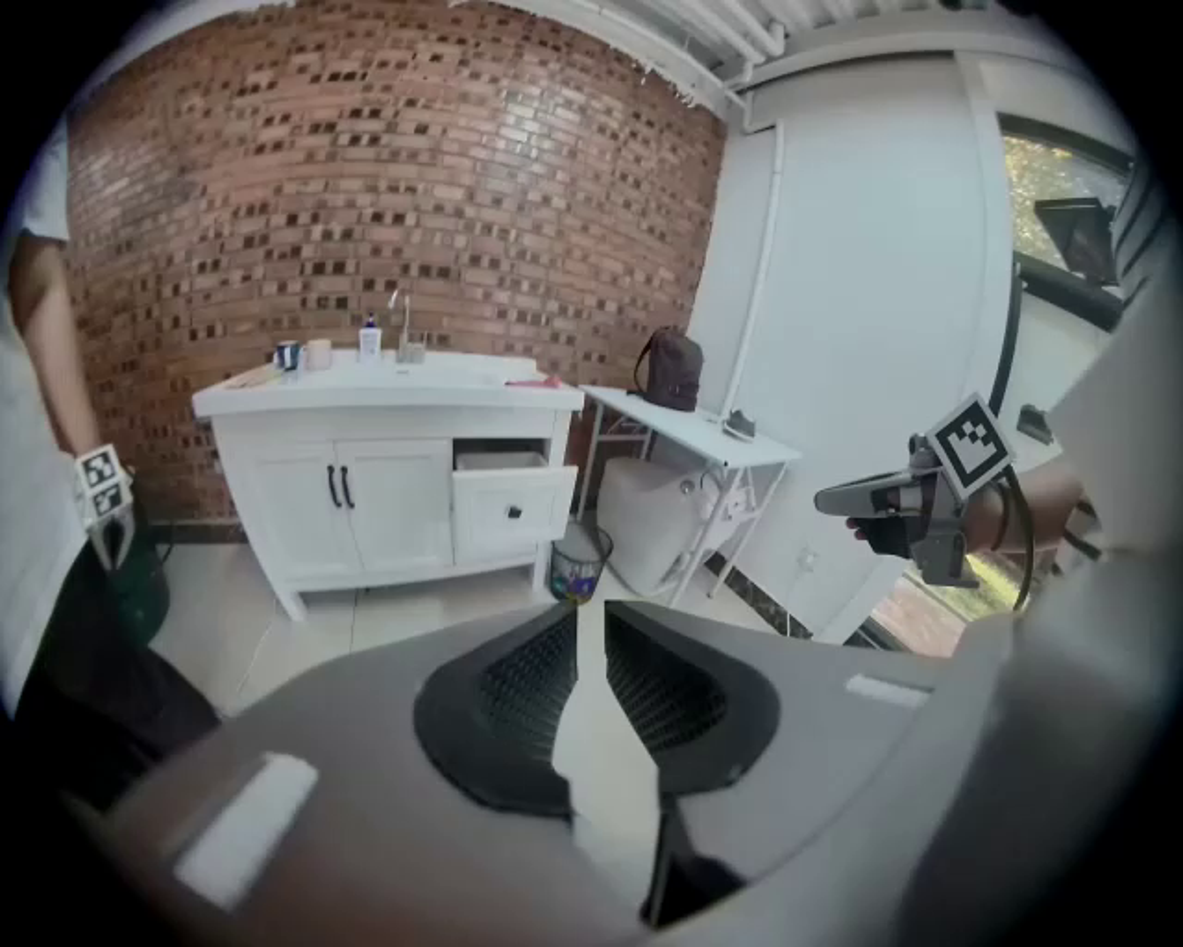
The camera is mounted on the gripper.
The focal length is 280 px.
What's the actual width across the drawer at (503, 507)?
~0.285 m
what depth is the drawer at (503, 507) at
~0.638 m
